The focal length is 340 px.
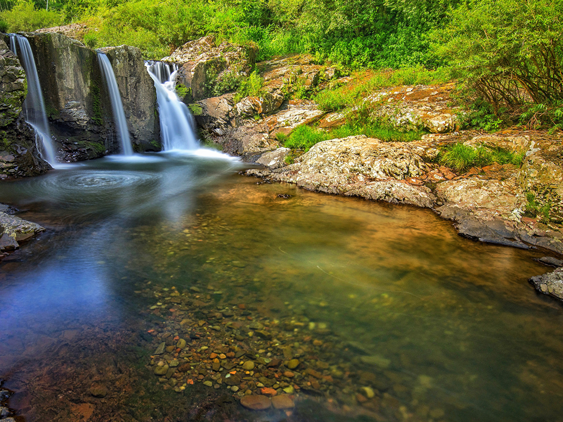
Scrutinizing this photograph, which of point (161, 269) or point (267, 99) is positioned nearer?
point (161, 269)

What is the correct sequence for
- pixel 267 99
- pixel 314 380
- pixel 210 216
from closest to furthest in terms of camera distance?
pixel 314 380, pixel 210 216, pixel 267 99

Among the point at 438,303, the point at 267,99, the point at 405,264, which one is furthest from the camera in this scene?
the point at 267,99

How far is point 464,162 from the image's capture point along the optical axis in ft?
27.3

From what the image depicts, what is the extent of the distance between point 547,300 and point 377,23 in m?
14.8

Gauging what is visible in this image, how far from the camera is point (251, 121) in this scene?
13.9 metres

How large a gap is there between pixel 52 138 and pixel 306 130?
28.3 feet

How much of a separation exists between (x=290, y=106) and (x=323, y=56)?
144 inches

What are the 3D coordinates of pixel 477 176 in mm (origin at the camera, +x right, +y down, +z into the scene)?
(4109, -726, 7795)

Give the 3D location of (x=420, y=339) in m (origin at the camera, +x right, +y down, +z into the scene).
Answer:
(1.35, 1.26, 3.54)

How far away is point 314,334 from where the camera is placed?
344 cm

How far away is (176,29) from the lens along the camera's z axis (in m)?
16.8

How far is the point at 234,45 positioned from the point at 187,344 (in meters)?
15.8

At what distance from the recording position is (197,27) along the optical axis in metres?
17.0

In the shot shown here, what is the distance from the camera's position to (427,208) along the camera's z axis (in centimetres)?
777

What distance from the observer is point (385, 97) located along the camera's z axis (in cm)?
1169

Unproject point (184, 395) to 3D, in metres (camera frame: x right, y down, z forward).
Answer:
(-0.76, 1.44, 2.60)

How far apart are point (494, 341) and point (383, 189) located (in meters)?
5.04

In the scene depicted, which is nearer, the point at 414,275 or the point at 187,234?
the point at 414,275

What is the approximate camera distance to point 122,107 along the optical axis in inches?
503

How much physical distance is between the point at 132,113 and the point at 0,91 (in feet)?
16.2

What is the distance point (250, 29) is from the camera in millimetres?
18987

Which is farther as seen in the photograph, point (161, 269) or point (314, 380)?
point (161, 269)
